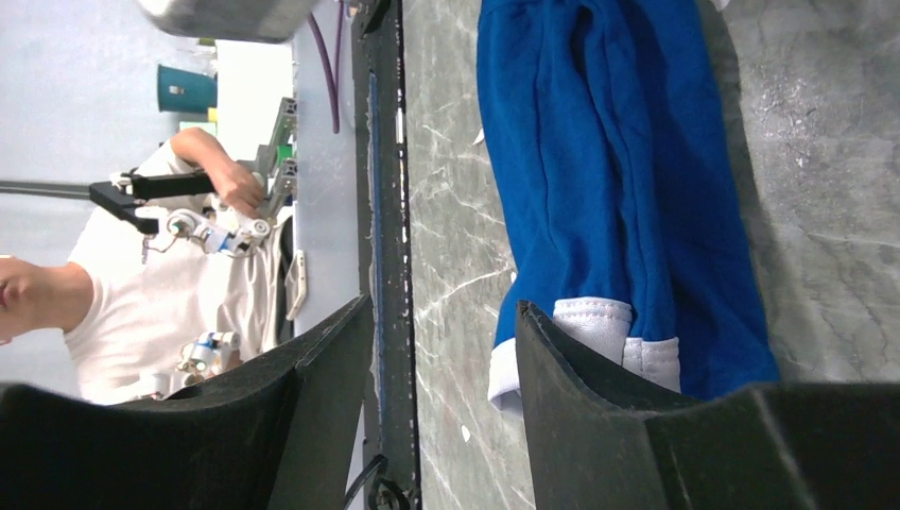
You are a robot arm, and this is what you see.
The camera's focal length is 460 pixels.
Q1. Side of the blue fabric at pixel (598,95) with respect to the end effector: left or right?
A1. right

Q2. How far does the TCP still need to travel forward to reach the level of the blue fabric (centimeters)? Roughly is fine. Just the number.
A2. 6

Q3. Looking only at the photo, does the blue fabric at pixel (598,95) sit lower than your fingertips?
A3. no

